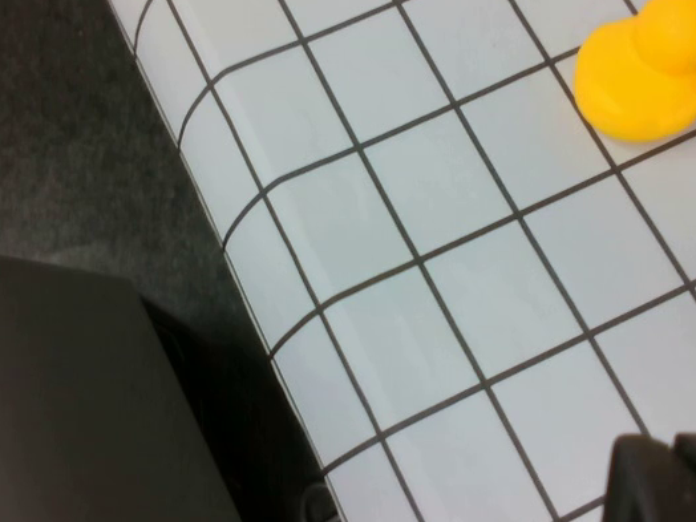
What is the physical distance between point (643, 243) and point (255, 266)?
0.155m

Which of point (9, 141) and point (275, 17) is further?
point (9, 141)

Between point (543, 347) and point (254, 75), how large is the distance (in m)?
0.163

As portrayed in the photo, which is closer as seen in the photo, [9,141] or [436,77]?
[436,77]

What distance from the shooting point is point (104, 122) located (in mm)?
795

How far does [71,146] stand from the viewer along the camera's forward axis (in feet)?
2.587

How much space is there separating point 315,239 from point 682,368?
0.486 feet

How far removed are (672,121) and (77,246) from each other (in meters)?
0.587

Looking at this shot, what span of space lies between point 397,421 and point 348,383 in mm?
24

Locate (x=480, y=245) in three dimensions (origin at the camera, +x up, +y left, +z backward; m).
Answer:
(0.006, -0.053, -0.320)

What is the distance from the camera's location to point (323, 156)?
0.332 m

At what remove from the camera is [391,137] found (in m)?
0.337

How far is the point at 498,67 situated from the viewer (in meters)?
0.345

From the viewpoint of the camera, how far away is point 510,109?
33.7cm

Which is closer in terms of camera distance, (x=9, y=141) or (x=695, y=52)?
(x=695, y=52)

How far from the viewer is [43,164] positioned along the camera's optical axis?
783mm

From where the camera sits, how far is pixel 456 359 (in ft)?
1.011

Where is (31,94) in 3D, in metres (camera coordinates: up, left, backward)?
(0.166, 0.315, -0.804)

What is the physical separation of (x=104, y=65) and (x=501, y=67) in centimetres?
57.2

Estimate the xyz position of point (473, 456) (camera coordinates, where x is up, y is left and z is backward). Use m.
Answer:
(-0.073, -0.047, -0.299)

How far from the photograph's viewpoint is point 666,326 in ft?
1.019
